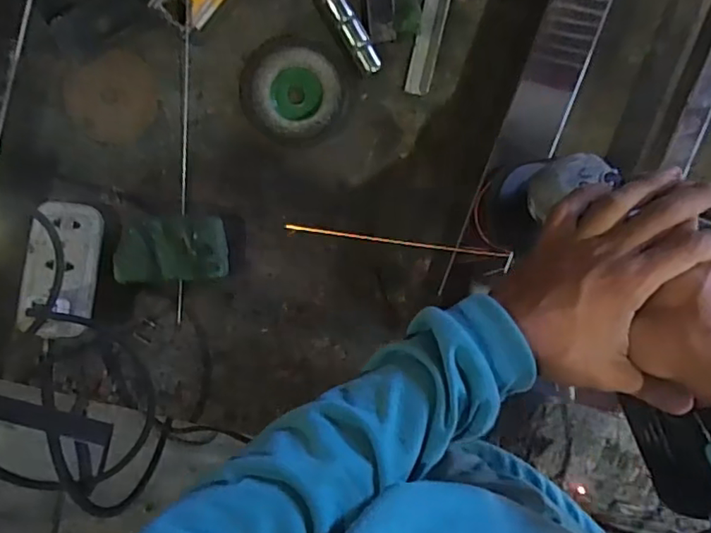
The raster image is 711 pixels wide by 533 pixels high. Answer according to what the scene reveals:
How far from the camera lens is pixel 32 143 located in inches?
18.67

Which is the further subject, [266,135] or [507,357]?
[266,135]

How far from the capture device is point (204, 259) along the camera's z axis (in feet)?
1.651

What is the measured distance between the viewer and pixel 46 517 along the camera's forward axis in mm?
1402

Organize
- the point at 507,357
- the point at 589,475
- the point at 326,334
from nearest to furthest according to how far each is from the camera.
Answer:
the point at 507,357 → the point at 326,334 → the point at 589,475

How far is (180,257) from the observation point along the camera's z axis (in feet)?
1.665

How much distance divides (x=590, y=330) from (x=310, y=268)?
0.266 m

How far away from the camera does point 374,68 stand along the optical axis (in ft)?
1.717

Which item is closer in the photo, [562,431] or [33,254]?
[33,254]

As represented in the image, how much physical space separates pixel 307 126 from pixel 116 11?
0.200m

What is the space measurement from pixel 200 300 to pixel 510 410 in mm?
335

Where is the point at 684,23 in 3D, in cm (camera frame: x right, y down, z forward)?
(31.5, -23.4, 58.6)

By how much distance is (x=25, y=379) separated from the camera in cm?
50.9

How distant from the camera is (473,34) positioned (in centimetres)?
55.1

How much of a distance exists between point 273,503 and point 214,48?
0.400 m

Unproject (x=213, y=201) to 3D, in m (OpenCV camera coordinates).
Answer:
(-0.135, -0.062, 0.526)

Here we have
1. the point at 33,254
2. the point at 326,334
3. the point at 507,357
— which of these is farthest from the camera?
the point at 326,334

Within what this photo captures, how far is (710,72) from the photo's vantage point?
530 mm

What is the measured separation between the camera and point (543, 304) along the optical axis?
0.366 meters

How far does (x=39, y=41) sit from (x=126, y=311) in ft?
0.814

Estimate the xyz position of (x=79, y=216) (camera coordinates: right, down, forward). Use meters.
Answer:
(-0.246, -0.045, 0.485)

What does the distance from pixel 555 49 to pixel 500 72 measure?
68mm

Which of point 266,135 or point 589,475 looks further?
point 589,475
